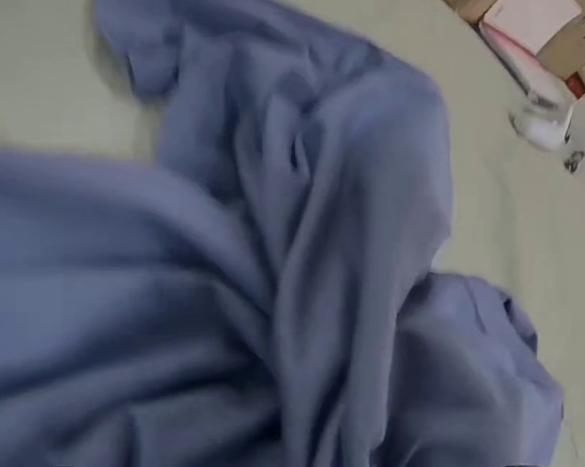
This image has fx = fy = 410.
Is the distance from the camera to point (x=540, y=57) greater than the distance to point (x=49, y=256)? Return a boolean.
True
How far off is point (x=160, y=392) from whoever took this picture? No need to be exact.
12 centimeters.
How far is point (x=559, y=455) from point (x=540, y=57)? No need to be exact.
78 centimeters.
